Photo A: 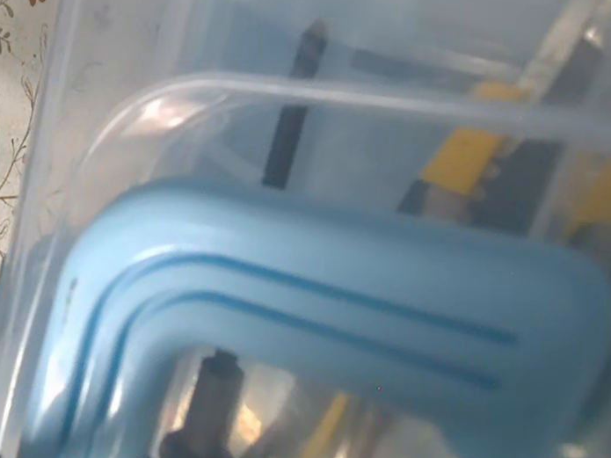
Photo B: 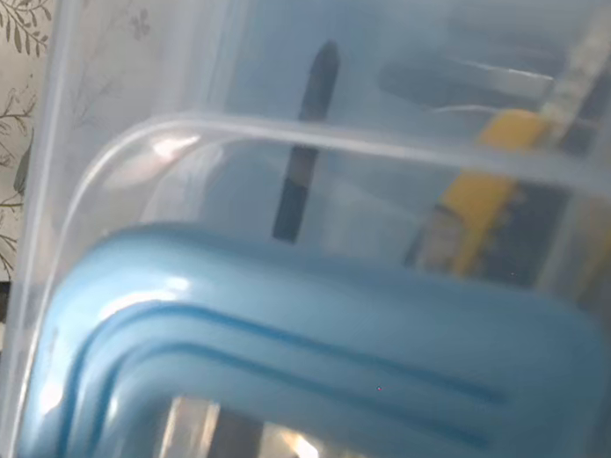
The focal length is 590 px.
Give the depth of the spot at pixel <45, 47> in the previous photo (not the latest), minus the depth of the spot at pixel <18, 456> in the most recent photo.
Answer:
17.2 centimeters.
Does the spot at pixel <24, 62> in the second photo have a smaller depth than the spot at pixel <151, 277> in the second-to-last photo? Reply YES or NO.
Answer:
NO.
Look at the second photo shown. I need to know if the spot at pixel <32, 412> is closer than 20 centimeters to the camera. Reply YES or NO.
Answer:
YES.
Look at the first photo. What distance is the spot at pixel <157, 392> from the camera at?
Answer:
~7.8 centimeters.
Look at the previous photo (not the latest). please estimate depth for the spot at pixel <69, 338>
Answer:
~7.4 centimeters.
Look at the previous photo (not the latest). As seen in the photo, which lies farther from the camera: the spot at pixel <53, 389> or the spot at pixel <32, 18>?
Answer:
The spot at pixel <32, 18>.
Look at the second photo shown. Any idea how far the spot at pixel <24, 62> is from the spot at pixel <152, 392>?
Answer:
~25.0 centimeters.
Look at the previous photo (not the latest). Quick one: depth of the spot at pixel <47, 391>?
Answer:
~7.6 centimeters.
